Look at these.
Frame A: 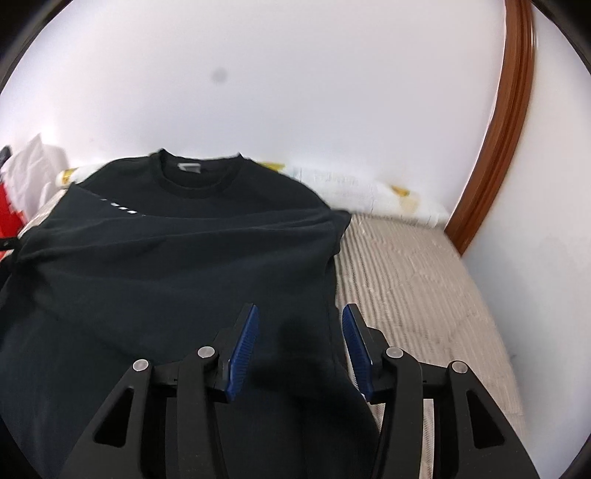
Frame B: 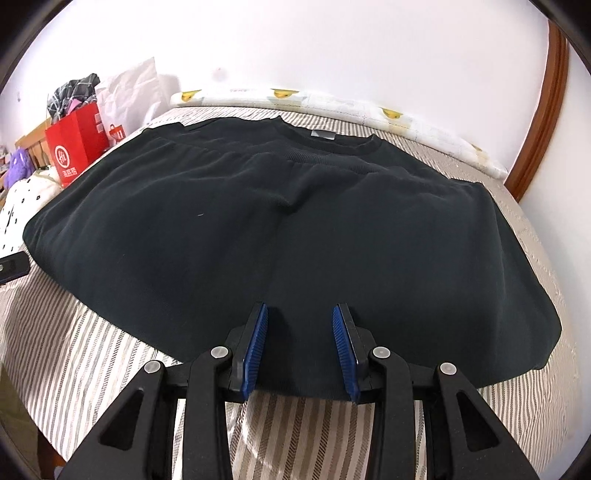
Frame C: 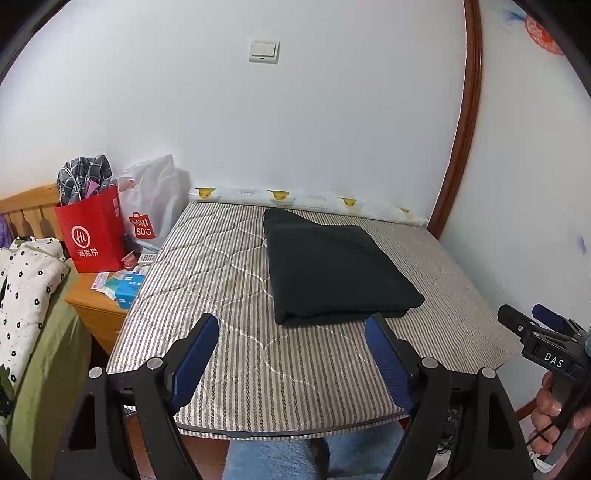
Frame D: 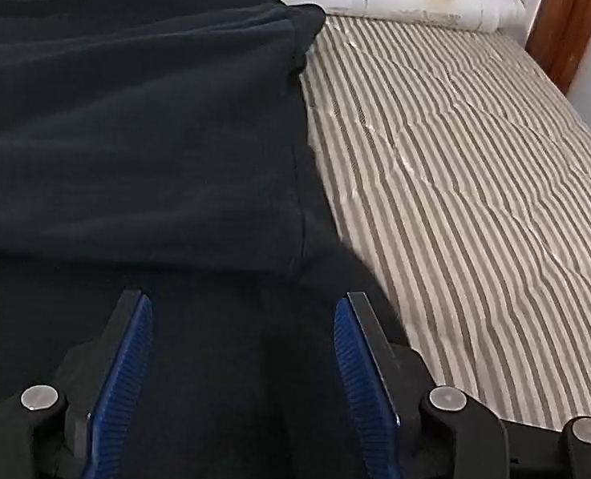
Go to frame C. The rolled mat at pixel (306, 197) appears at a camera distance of 72.5cm.
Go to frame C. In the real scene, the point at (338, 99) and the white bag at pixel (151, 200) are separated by 65.1cm, point to point.
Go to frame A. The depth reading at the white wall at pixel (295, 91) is 31.7cm.
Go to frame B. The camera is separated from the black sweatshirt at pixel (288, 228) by 16.1cm.
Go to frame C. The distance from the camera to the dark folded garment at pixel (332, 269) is 37.9cm.
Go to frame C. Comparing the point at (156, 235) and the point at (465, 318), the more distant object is the point at (156, 235).
